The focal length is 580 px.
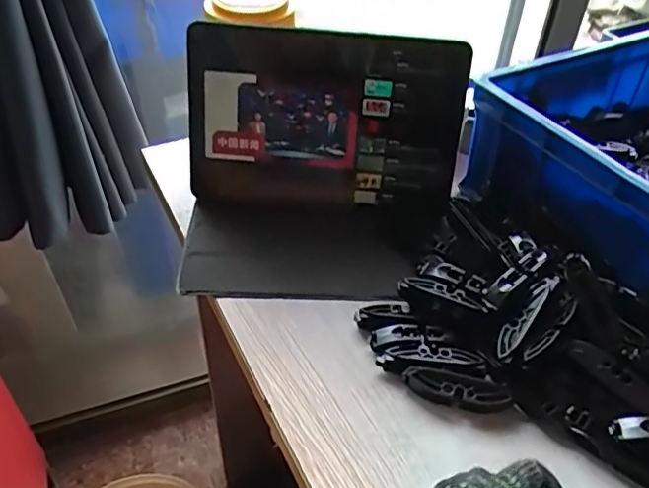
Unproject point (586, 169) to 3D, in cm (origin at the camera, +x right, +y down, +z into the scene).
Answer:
(21.1, -6.0, 46.5)

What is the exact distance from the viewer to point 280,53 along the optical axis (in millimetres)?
535

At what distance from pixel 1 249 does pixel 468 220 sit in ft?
2.649

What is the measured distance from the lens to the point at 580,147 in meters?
0.462

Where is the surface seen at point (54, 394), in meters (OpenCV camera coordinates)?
(-0.637, 0.355, 1.365)

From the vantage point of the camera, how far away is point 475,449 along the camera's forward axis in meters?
0.399

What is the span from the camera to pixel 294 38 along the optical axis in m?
0.539

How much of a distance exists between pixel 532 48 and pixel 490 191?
23.44 inches

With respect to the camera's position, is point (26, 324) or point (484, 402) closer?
point (484, 402)

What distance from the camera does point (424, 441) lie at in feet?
1.329

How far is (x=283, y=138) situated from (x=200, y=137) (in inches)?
3.65

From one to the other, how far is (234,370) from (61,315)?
45.5cm

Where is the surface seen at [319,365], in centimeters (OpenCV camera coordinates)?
(-0.4, 9.2, 44.2)

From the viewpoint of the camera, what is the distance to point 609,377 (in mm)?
403

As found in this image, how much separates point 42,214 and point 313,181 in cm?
34.5

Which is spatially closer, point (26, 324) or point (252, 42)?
point (252, 42)

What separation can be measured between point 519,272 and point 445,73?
20.3 cm

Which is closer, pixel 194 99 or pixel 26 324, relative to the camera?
pixel 194 99

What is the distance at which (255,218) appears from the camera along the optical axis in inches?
22.65

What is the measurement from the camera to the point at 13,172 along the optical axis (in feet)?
1.989

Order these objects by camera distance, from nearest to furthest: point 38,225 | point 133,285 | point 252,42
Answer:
point 252,42
point 38,225
point 133,285

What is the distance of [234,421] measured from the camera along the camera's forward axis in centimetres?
103.1

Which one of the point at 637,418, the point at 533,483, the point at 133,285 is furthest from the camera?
the point at 133,285
